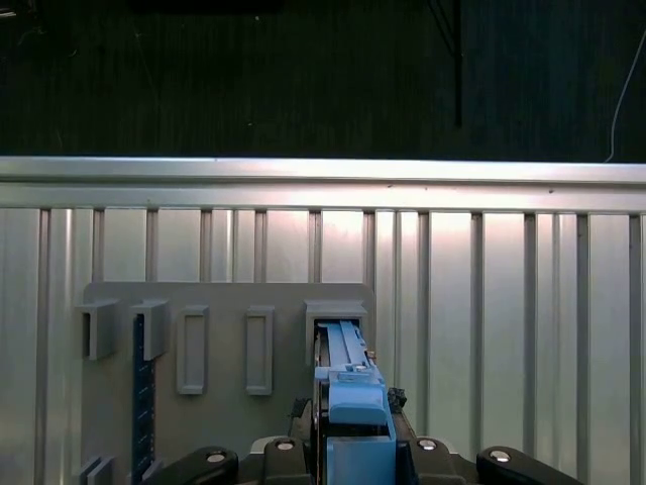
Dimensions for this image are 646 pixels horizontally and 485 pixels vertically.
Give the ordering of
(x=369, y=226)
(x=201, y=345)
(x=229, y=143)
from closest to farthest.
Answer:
(x=201, y=345) → (x=369, y=226) → (x=229, y=143)

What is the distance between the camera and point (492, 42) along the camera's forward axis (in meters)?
1.124

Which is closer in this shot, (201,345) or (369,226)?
(201,345)

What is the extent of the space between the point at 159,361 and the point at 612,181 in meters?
0.355

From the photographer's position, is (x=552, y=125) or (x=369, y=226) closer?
(x=369, y=226)

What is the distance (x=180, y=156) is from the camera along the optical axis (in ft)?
3.577

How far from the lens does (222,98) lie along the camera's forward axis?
1095 mm

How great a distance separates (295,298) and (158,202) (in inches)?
4.78

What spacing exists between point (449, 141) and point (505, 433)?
0.947 m

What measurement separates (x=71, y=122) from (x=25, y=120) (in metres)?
0.128

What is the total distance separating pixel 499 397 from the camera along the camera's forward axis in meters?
0.291

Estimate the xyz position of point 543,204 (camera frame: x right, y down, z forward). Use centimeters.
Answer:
(16.4, -3.1, 29.4)

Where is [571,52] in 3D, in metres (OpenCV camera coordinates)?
(0.715, -0.560, 1.134)

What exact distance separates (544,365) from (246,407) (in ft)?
0.718

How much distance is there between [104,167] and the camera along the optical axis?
28.9 cm

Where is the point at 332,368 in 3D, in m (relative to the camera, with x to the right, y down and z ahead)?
(0.004, 0.048, 0.159)

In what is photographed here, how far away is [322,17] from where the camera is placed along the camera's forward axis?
1.107m

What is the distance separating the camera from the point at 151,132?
1091 mm

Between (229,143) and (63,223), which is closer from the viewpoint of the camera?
(63,223)

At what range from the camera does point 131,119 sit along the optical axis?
1.092 m

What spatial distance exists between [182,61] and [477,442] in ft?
3.791

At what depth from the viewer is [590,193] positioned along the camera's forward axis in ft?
0.969

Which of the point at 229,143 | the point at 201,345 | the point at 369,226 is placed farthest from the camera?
the point at 229,143
